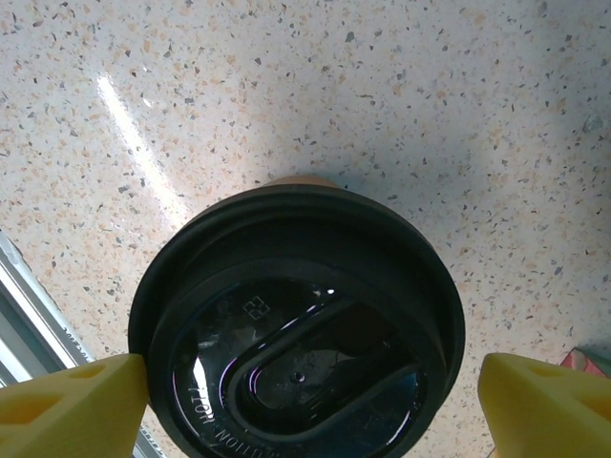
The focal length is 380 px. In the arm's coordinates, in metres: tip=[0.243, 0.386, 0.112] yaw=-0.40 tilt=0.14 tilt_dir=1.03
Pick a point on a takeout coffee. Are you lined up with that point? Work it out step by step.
Takeout coffee: pixel (296, 334)
Going straight down, the gripper lands at: (312, 371)
Offset right in the image ≈ -0.003 m
Offset up in the image ≈ 0.015 m
Image right, in the arm's axes = (cos(yaw), sin(yaw)) = (cos(-0.40), sin(-0.40)) = (0.921, -0.389)
Image up, in the arm's axes = (-sin(yaw), cos(yaw)) = (0.389, 0.921)
Move = offset right * image right + offset up * image up = -0.003 * (0.921, -0.389) + 0.015 * (0.389, 0.921) = (0.003, 0.015) m
Goal = tip + move = (0.243, 0.386) + (0.003, 0.015) = (0.246, 0.401) m
Length of the move = sqrt(0.003^2 + 0.015^2) = 0.015 m
Lined up (within 0.02 m)? 0.015 < 0.02, so yes
